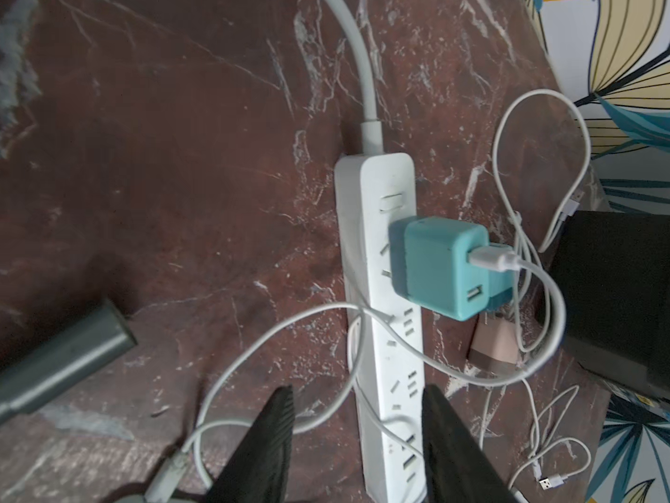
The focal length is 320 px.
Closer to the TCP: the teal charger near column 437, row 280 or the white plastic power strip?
The teal charger

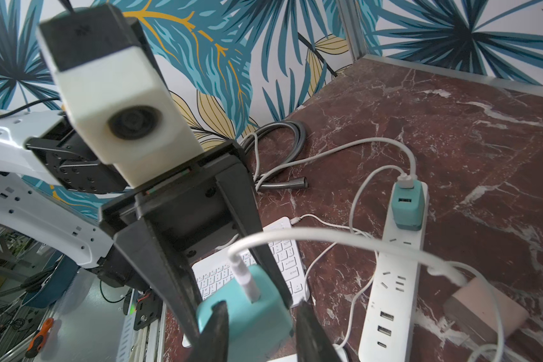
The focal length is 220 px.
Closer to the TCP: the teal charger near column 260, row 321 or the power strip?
The teal charger

